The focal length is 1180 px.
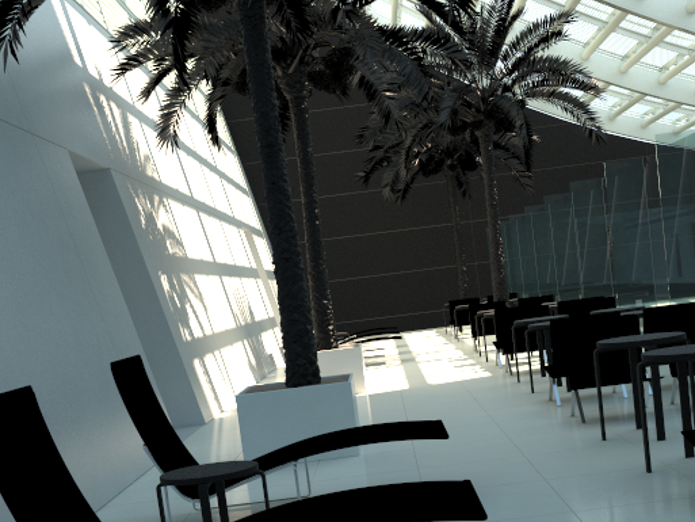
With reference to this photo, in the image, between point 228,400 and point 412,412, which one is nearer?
point 412,412

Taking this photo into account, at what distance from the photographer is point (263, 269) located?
3035 cm

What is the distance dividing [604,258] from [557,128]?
56.8ft

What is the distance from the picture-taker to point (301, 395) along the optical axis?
33.0 ft

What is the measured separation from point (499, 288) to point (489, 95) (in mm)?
3718

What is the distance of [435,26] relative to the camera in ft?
78.5

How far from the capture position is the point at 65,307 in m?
10.2

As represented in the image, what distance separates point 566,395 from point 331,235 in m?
22.9

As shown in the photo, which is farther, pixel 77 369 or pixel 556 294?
pixel 556 294

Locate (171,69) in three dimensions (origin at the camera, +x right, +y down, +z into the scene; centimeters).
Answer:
(-244, -260, 1705)

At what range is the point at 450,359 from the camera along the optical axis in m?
20.6

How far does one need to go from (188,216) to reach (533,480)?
13.0 m

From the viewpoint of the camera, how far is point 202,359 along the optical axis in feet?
52.4

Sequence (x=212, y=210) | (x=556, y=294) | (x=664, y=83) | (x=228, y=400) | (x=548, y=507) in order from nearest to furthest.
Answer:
(x=548, y=507)
(x=228, y=400)
(x=556, y=294)
(x=212, y=210)
(x=664, y=83)

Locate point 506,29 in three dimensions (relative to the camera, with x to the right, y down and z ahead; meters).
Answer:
(2.96, -4.24, 22.81)

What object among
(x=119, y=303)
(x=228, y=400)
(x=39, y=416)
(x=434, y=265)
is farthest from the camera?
(x=434, y=265)

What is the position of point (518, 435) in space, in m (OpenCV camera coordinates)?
(1.47, 1.50, 10.03)

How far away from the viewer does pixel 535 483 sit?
302 inches

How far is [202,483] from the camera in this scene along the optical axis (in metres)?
6.30

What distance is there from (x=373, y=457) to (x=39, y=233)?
3413mm

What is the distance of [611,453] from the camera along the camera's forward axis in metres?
8.50

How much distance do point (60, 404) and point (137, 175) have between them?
7.81 m
